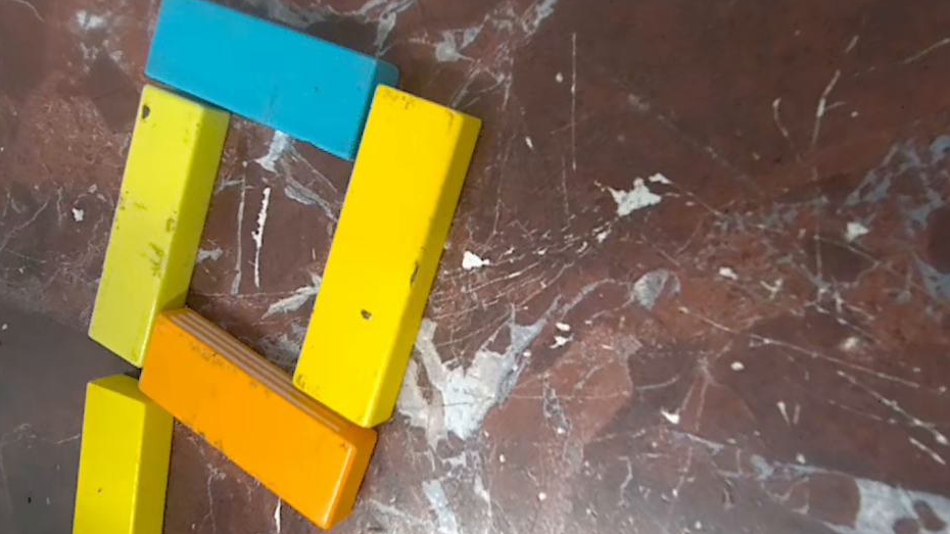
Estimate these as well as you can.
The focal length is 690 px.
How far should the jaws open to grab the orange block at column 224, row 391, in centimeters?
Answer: 3 centimetres
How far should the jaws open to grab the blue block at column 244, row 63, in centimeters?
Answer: 3 centimetres
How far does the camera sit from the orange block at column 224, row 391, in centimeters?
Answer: 23 centimetres
